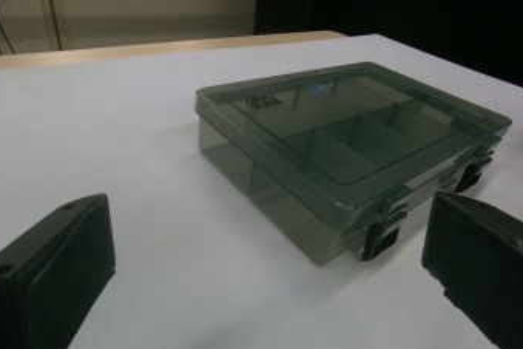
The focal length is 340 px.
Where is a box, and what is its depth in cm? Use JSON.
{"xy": [292, 144], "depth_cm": 18.9}
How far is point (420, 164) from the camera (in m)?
0.19
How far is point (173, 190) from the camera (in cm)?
21.3
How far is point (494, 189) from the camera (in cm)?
26.2
